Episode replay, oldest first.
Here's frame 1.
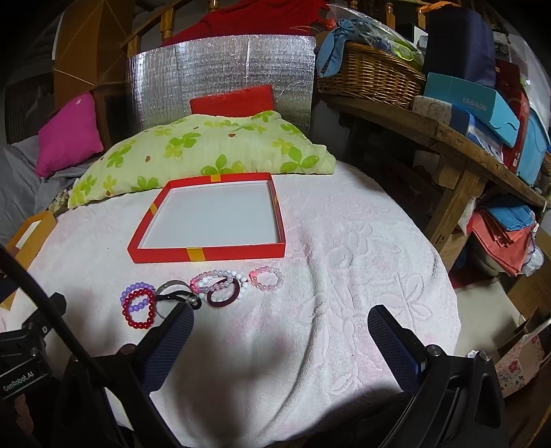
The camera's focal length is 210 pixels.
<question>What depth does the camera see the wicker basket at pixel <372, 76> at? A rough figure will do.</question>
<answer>50 cm.</answer>
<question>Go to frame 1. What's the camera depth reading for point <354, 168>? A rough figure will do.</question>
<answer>69 cm.</answer>
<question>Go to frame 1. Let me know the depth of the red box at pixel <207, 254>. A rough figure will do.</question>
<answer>31 cm.</answer>
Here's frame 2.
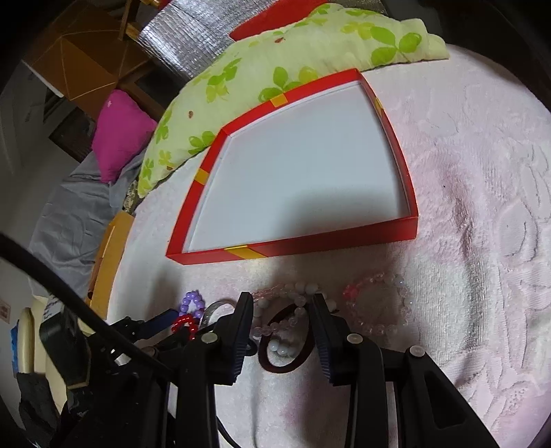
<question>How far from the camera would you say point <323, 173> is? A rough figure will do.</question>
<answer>19 cm.</answer>
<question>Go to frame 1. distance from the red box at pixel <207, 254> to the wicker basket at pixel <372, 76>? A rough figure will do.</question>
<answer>74 cm.</answer>
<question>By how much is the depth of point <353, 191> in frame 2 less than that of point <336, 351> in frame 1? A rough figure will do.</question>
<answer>6 cm.</answer>
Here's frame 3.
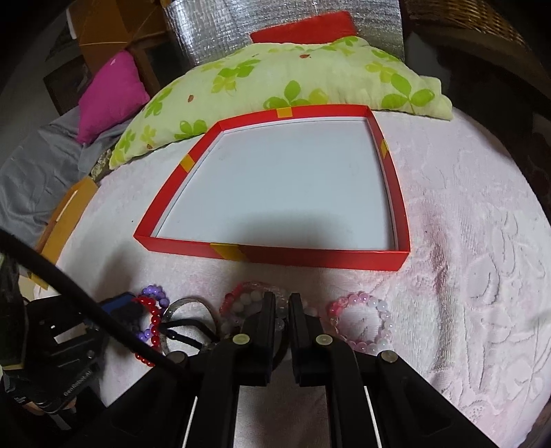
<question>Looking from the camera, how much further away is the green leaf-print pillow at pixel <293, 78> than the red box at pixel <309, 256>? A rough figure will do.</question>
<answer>15 cm.</answer>
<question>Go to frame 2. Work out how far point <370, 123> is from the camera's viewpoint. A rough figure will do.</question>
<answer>19 cm.</answer>
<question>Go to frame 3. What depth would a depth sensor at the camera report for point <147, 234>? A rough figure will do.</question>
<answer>22 cm.</answer>
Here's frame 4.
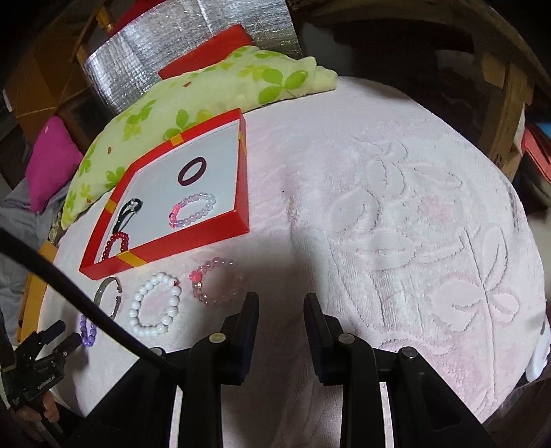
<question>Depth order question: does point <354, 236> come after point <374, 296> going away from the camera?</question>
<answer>Yes.</answer>
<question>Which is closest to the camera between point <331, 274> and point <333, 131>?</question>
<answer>Point <331, 274>.</answer>
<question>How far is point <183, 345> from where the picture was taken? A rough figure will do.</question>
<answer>14 cm.</answer>
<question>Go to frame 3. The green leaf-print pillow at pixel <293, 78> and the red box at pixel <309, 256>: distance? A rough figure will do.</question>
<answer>34 cm.</answer>
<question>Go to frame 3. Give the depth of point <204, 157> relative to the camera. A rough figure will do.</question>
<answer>31 cm.</answer>
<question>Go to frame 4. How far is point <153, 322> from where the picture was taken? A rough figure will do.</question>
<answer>16 cm.</answer>
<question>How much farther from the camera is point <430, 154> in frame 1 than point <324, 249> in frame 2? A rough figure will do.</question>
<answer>45 cm.</answer>
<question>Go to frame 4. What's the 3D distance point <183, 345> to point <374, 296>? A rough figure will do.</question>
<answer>15 cm.</answer>
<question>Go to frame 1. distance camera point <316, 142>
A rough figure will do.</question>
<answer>106 cm.</answer>
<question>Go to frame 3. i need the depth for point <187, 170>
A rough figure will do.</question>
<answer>28 cm.</answer>
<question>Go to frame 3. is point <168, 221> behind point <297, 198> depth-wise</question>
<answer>Yes.</answer>
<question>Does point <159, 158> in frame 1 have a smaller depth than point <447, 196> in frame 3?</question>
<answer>No.</answer>
